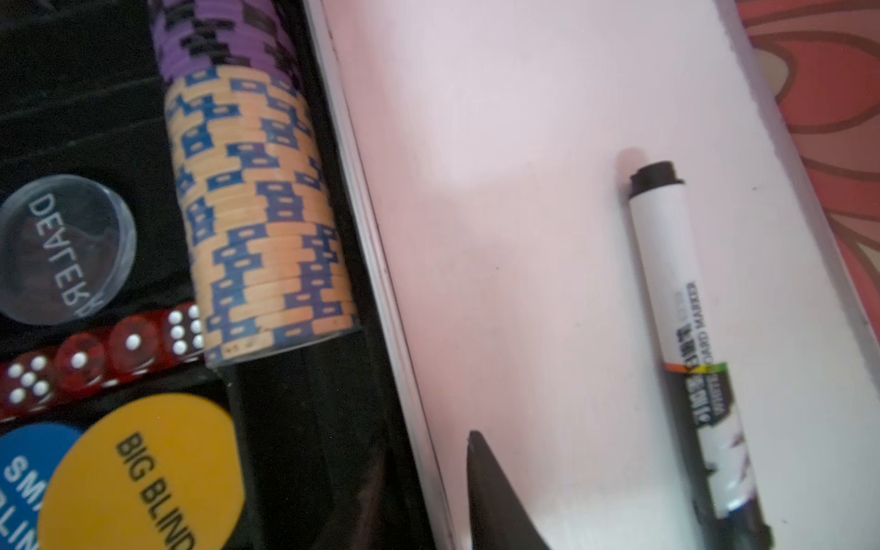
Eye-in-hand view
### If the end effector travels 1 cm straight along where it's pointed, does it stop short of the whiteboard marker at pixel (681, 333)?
Yes.

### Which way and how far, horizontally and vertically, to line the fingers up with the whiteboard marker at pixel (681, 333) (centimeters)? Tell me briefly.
8.6 cm right and 2.4 cm up, roughly.

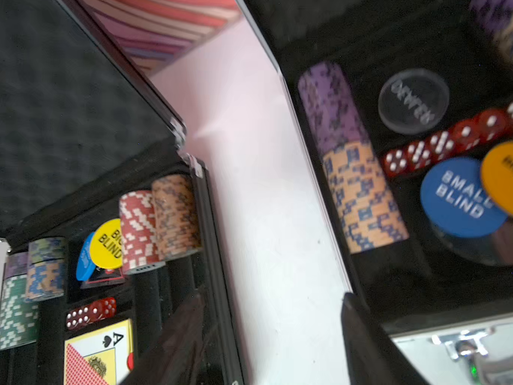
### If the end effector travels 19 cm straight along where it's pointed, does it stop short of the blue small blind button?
No.

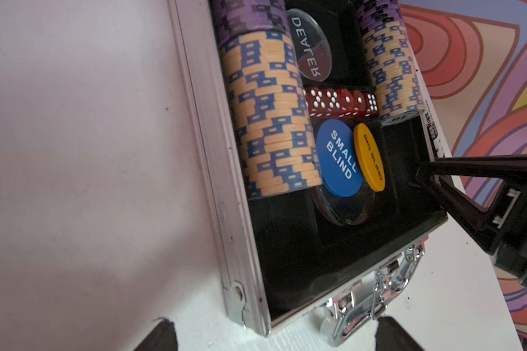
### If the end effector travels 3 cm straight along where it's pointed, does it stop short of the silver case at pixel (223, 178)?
Yes.

